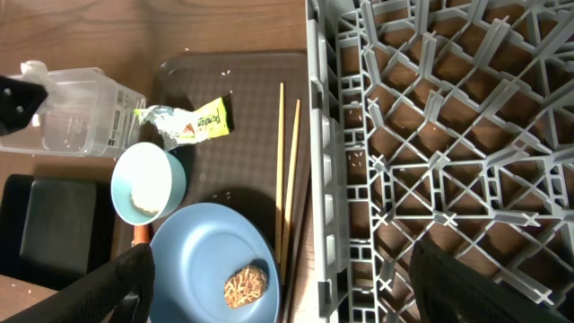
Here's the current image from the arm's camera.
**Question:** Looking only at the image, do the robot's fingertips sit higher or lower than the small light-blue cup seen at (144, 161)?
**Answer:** Lower.

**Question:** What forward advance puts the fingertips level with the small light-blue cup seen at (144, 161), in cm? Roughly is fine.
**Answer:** 33 centimeters.

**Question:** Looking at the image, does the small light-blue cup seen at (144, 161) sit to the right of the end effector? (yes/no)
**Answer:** No.

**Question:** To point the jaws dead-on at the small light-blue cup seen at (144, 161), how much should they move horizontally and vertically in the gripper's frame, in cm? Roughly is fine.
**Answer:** 22 centimeters left and 12 centimeters down.

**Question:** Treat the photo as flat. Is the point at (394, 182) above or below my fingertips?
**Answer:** Above.

